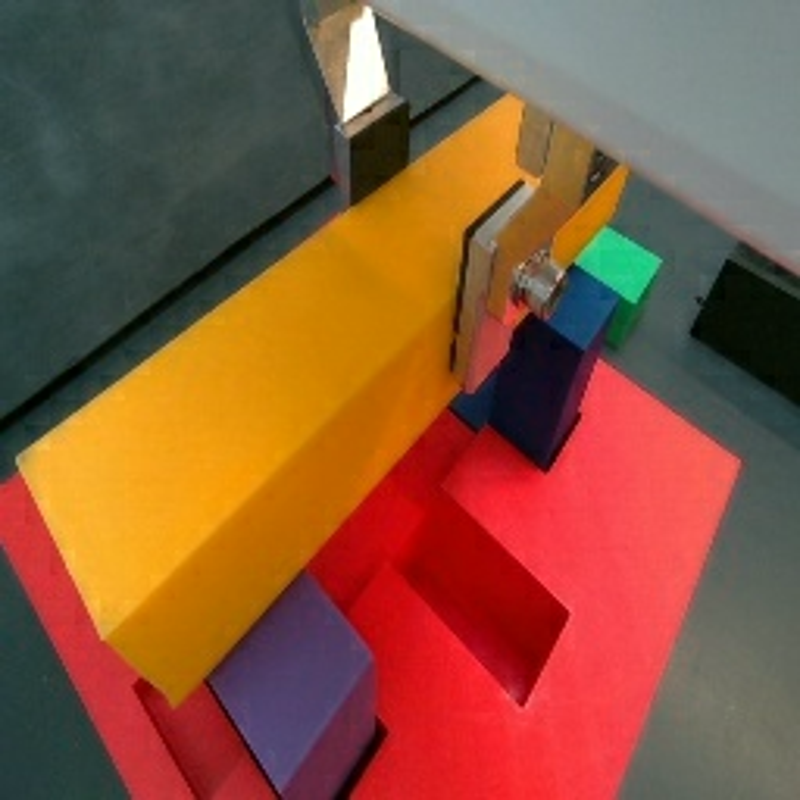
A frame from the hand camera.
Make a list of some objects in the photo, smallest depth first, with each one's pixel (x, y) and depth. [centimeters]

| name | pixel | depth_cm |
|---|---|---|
| purple block | [298, 685] | 11.7 |
| dark blue block | [542, 379] | 18.8 |
| green block | [629, 270] | 31.5 |

